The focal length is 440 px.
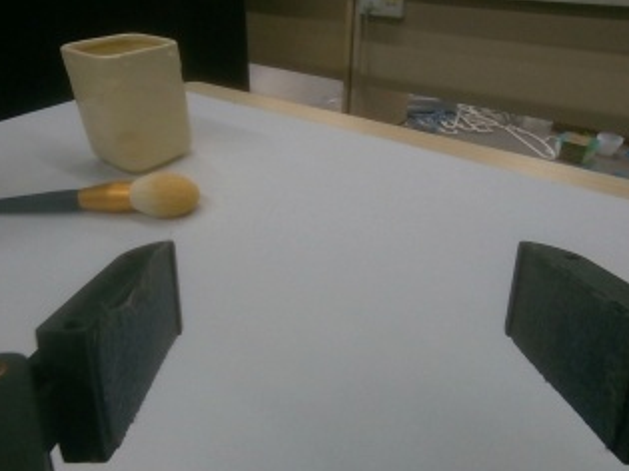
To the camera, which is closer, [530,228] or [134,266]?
[134,266]

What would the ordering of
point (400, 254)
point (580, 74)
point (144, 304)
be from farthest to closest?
point (580, 74), point (400, 254), point (144, 304)

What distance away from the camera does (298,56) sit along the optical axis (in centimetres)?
180.3

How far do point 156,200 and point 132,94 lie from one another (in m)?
0.11

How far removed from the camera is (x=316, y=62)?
5.825 ft

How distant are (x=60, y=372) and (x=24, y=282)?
0.895ft

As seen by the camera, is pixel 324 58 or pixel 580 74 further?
pixel 324 58

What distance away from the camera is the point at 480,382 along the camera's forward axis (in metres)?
0.23

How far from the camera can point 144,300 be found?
0.08m

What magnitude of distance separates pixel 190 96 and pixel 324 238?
15.19 inches

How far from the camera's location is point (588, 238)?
333 mm

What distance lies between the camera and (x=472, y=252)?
31.8 centimetres

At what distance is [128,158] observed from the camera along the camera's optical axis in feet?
1.31

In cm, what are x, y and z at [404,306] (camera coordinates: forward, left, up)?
(27.1, -5.6, -4.4)

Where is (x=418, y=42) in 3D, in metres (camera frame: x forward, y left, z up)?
(1.565, -0.373, 0.695)

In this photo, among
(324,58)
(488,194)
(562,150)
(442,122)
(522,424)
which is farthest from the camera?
(442,122)

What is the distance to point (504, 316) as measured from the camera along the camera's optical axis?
0.26 meters

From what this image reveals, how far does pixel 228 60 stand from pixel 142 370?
989 millimetres

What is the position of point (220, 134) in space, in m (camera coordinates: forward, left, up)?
(0.494, 0.108, 0.116)

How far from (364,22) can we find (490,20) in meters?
0.45

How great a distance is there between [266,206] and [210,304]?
0.397 ft

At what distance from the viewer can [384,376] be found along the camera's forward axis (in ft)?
0.75

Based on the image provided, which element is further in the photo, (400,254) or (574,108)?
(574,108)
